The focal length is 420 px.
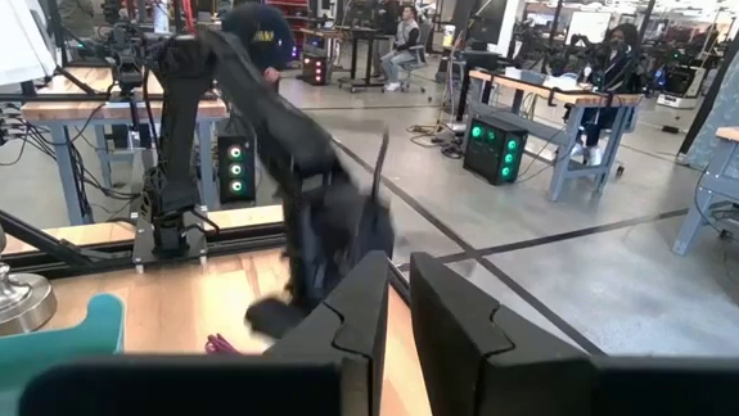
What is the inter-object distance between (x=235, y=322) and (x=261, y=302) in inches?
8.77

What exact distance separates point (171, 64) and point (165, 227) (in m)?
0.326

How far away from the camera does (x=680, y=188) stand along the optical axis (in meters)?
3.934

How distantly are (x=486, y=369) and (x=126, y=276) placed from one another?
2.590ft

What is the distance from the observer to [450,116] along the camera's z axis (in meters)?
5.193

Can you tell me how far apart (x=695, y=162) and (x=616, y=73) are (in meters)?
2.099

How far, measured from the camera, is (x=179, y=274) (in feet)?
2.406

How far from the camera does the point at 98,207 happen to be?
2.228 meters

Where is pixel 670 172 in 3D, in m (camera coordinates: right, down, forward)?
(3.116, -0.367, 4.348)

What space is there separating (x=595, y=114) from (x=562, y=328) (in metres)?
2.089

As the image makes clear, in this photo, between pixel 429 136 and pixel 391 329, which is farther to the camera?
pixel 429 136

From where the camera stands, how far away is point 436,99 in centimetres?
610.0

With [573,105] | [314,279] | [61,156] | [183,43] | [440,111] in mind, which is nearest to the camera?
[314,279]

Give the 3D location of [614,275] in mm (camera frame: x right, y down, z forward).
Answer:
(1440, 395, 2478)

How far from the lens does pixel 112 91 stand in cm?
183.7

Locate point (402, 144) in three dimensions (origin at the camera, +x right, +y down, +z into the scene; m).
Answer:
(0.355, -0.685, 4.480)

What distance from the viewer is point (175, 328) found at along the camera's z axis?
2.030 feet

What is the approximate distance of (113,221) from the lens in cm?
86.7

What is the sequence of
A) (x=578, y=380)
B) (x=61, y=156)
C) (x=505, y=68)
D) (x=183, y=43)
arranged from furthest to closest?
(x=505, y=68)
(x=61, y=156)
(x=183, y=43)
(x=578, y=380)

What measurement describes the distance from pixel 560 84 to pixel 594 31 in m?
1.015

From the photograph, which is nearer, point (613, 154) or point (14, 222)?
point (14, 222)

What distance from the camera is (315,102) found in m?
5.645
